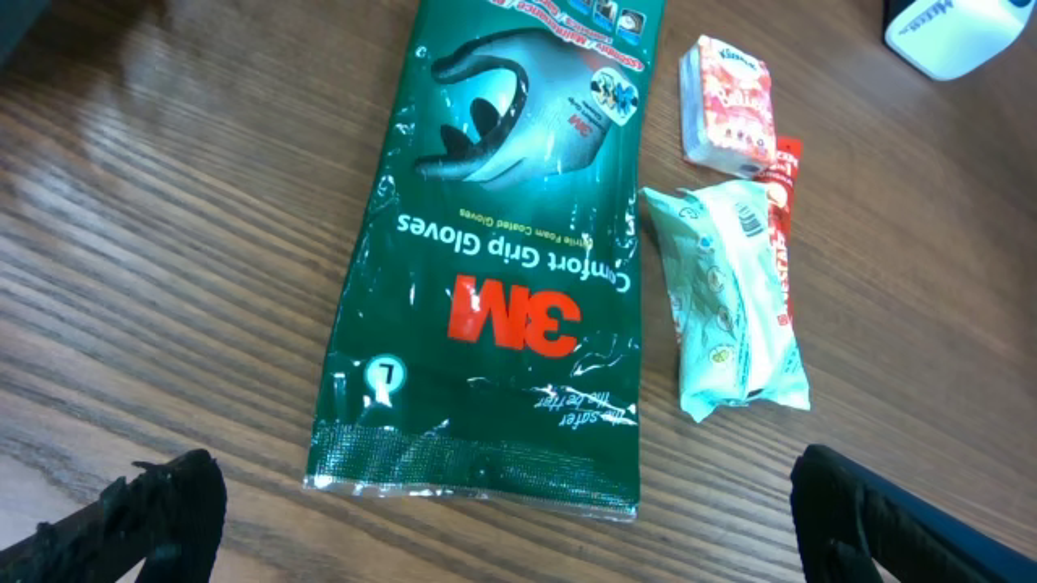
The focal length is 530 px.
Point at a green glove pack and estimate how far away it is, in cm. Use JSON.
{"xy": [477, 402], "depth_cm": 21.6}
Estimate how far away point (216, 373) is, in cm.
19.5
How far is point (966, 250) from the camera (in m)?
0.409
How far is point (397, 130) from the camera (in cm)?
23.4
